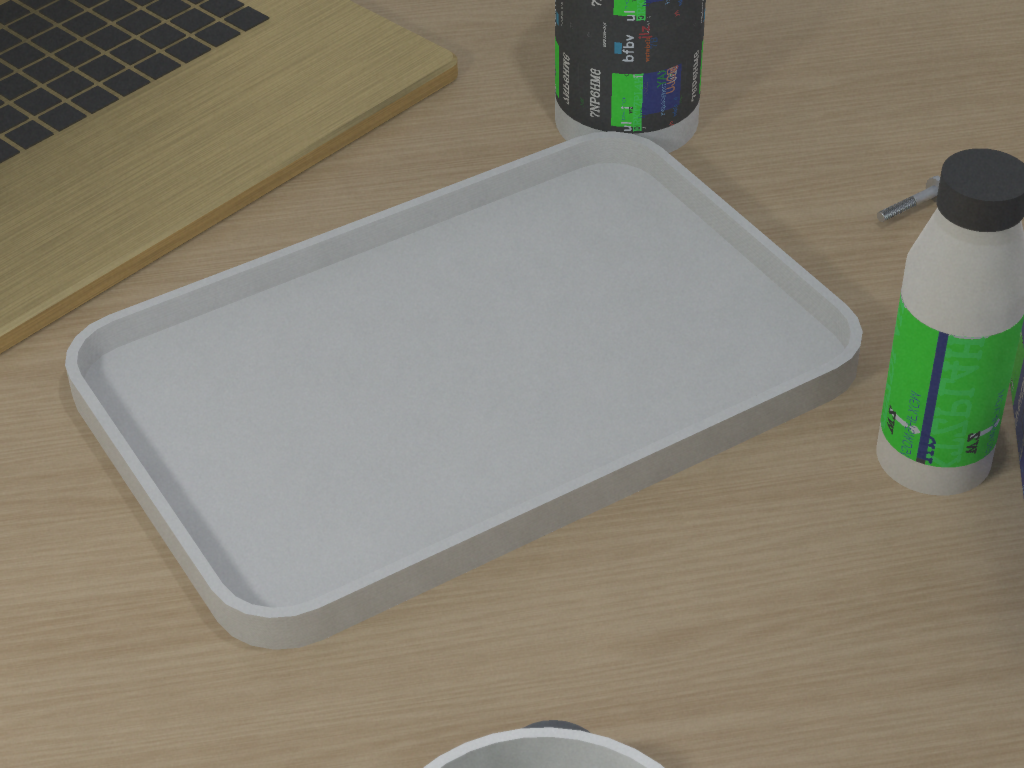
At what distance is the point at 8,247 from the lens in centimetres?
81.6

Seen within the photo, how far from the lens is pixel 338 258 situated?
32.20 inches

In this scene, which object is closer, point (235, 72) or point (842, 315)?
point (842, 315)

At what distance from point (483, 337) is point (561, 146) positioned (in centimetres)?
12.0

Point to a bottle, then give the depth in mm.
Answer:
(957, 329), 660 mm

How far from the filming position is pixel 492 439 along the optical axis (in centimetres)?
73.7

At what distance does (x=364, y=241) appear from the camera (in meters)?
0.820

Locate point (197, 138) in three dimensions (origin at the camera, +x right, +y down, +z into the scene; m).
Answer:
(-0.144, -0.113, 0.873)

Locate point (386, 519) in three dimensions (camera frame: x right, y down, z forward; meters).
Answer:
(-0.047, 0.050, 0.706)

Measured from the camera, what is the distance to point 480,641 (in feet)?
2.187

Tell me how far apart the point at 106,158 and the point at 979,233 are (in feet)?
1.346

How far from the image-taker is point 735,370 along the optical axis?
764 millimetres

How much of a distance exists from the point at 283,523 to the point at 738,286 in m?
0.225

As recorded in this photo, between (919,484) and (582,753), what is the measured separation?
25.9 cm

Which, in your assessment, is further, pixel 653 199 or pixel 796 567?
pixel 653 199

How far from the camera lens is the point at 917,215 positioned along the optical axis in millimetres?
841

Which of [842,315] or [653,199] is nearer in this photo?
[842,315]

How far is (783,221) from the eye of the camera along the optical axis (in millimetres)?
840
